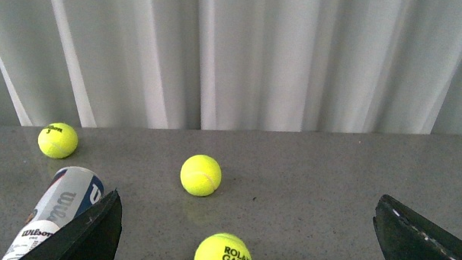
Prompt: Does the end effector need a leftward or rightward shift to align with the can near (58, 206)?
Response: Left, I think.

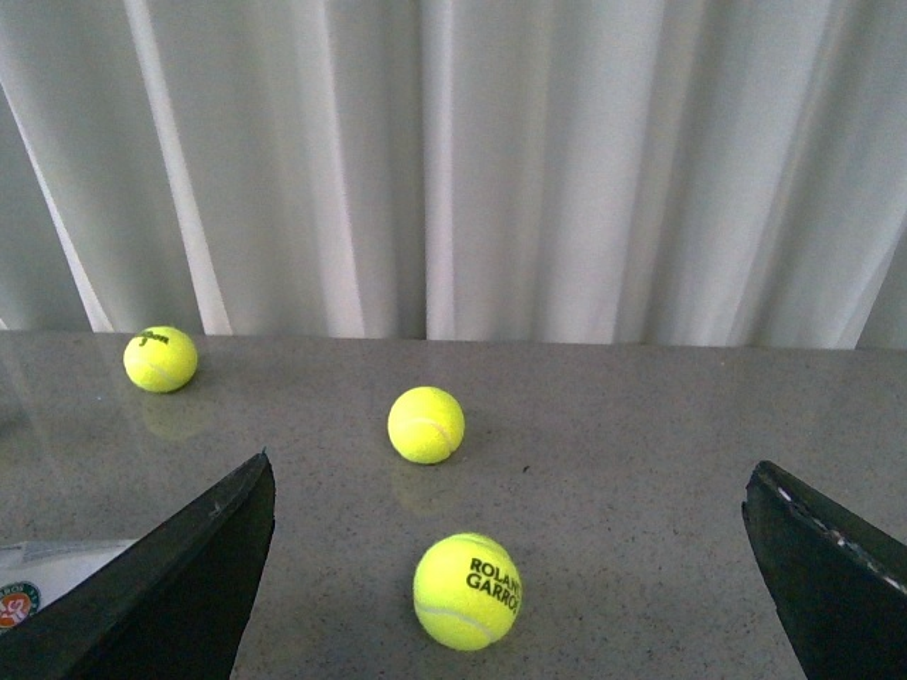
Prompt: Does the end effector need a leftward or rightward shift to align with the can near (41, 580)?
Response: Left, I think.

